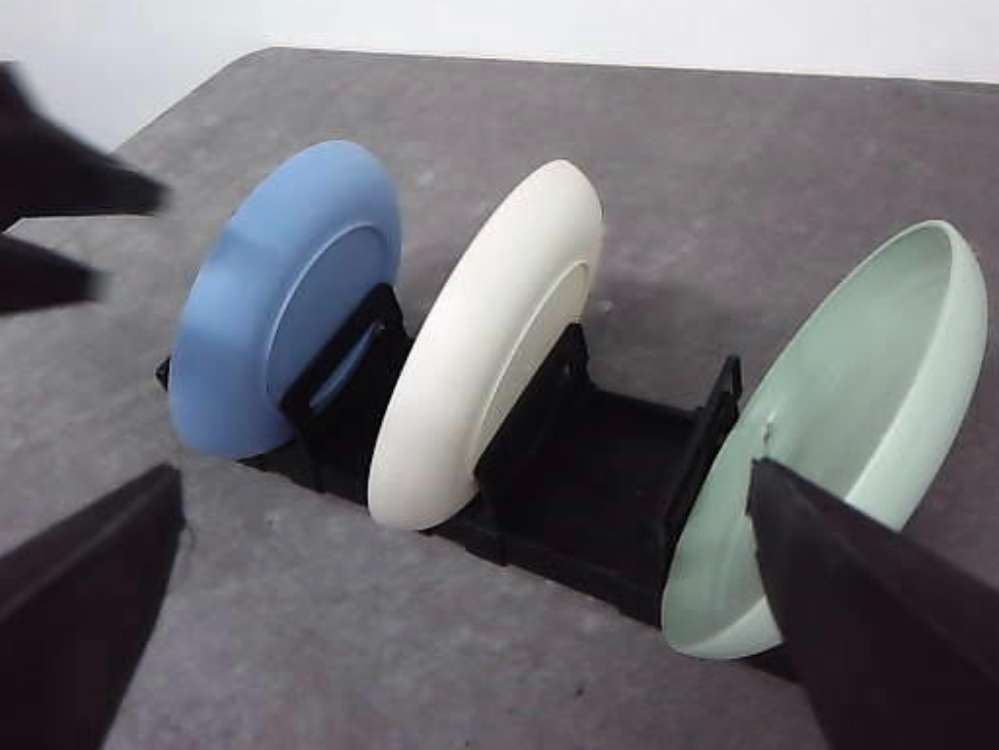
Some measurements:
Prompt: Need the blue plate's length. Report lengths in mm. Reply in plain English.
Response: The longest side of the blue plate is approximately 184 mm.

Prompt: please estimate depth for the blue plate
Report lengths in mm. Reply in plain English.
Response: The z-distance from the camera to the blue plate is 458 mm.

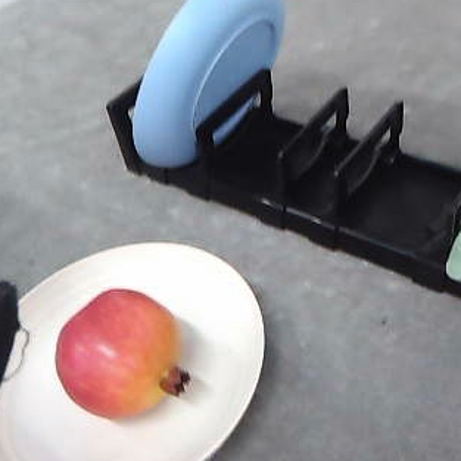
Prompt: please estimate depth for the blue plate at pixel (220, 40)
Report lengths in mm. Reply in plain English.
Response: The z-distance from the camera to the blue plate at pixel (220, 40) is 516 mm.

